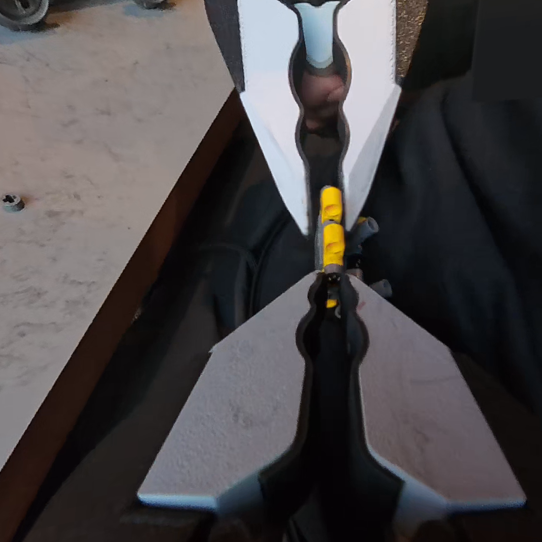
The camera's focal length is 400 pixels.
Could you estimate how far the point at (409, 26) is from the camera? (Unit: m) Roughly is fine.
about 0.17 m
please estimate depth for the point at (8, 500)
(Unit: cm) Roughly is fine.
about 14 cm
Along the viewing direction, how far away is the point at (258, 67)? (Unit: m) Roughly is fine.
about 0.18 m
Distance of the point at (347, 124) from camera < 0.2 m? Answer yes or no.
yes
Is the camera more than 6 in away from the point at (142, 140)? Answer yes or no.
yes
